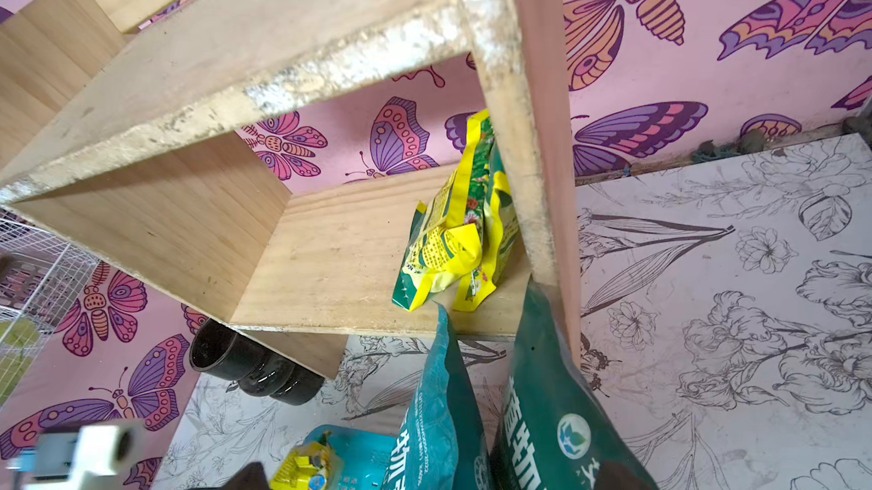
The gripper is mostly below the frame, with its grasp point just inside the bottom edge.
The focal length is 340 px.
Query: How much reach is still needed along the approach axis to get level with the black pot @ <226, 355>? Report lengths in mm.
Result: 295
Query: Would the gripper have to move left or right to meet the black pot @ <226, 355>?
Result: left
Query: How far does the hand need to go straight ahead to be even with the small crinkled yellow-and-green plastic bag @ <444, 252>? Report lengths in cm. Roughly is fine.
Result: 15
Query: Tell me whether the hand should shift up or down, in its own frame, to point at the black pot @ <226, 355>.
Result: down
